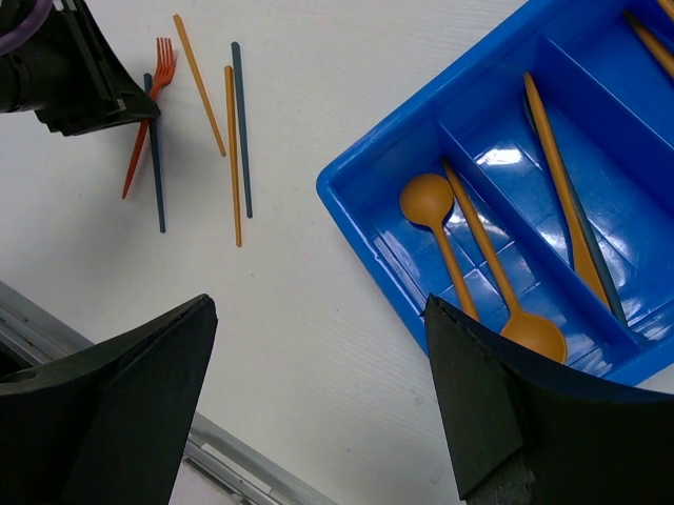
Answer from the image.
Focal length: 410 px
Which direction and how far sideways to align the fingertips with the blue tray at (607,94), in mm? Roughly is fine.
Estimate: 164 mm right.
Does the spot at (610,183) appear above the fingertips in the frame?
Yes.
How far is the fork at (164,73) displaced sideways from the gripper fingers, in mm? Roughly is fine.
My estimate is 186 mm left.
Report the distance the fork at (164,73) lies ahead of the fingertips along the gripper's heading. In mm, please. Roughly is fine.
The fork at (164,73) is 360 mm ahead.
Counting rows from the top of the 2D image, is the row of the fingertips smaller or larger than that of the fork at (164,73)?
The row number is larger for the fingertips.
